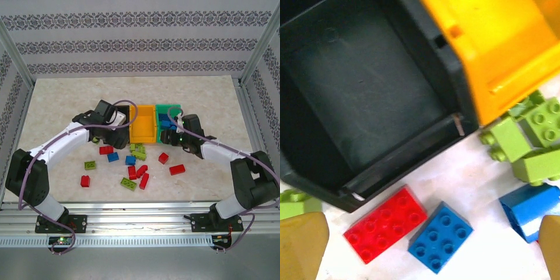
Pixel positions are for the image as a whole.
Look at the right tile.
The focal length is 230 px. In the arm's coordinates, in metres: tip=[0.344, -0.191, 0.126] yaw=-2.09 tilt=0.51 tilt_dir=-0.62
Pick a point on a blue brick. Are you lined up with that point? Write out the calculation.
Blue brick: at (440, 236)
Going straight down, the gripper lands at: (426, 186)
Error right in the picture ≈ 0.012 m
Error up in the picture ≈ -0.038 m
Picture right, in the arm's axes = (cos(yaw), sin(yaw)) = (cos(-2.09), sin(-2.09)) = (-0.496, -0.868)
Picture up, in the arm's axes = (-sin(yaw), cos(yaw)) = (0.868, -0.496)
Move = error right × picture right + error up × picture up = 0.012 × (-0.496, -0.868) + (-0.038) × (0.868, -0.496) = (-0.039, 0.008) m
New position = tip + move = (0.344, -0.191) + (-0.039, 0.008) = (0.305, -0.183) m
Distance to move = √((-0.039)² + 0.008²) = 0.040 m
Lined up (within 0.02 m)? 0.040 ≥ 0.02, so no
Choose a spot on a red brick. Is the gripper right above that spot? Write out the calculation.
Red brick: at (385, 224)
Going straight down, the gripper lands at: (426, 186)
Error right in the picture ≈ -0.033 m
Error up in the picture ≈ -0.028 m
Picture right, in the arm's axes = (cos(yaw), sin(yaw)) = (cos(-2.09), sin(-2.09)) = (-0.496, -0.868)
Picture up, in the arm's axes = (-sin(yaw), cos(yaw)) = (0.868, -0.496)
Move = error right × picture right + error up × picture up = -0.033 × (-0.496, -0.868) + (-0.028) × (0.868, -0.496) = (-0.008, 0.043) m
New position = tip + move = (0.344, -0.191) + (-0.008, 0.043) = (0.336, -0.148) m
Distance to move = √((-0.008)² + 0.043²) = 0.044 m
Lined up (within 0.02 m)? 0.044 ≥ 0.02, so no
